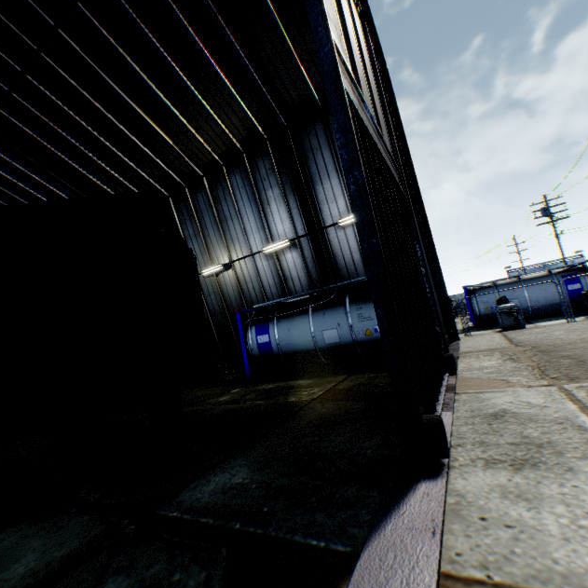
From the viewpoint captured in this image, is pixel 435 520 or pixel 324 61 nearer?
pixel 435 520

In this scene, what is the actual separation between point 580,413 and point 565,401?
493mm

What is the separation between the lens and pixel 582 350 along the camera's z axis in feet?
21.6

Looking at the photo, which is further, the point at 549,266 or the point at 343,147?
the point at 549,266

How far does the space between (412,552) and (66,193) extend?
72.7 feet

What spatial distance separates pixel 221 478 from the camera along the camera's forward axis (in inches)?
145

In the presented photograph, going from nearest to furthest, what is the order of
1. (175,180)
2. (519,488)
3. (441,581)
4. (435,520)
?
(441,581) → (435,520) → (519,488) → (175,180)

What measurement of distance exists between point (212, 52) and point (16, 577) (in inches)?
583

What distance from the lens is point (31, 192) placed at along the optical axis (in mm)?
18189

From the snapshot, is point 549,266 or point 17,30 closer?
point 17,30

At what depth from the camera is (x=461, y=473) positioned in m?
2.82

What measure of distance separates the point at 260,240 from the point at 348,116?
12.5m

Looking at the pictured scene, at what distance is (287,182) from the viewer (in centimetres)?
1436

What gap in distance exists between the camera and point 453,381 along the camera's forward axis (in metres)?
5.91

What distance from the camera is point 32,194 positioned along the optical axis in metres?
18.3

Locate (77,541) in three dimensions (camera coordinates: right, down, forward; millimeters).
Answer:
(-2106, 2408, 2886)

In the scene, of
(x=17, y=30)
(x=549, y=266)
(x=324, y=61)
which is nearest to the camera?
(x=324, y=61)

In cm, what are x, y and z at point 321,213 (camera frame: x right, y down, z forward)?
(129, -376, 1394)

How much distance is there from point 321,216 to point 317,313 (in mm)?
5261

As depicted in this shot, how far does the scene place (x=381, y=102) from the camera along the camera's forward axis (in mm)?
7810

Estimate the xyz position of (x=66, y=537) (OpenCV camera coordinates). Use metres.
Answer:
(-2.31, 2.46, 3.01)

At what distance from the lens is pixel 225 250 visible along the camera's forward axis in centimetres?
1682

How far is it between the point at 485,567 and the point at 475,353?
798cm
